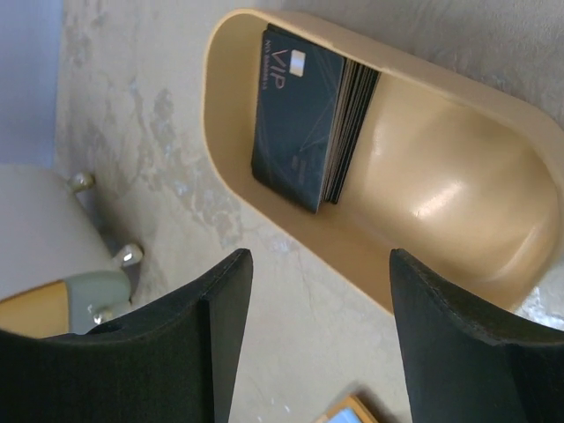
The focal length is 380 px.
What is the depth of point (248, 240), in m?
0.31
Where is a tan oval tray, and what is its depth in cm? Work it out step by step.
Position in the image: (461, 191)
Opposite edges: (334, 268), (420, 59)
Size in the image = √((420 − 334)² + (268 − 59)²) = 226 px
Real size ≈ 10.3 cm
Distance = focal length × real size / size in the image = 380 × 10.3 / 226 = 17.3 cm
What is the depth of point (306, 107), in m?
0.19
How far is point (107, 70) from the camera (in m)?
0.37
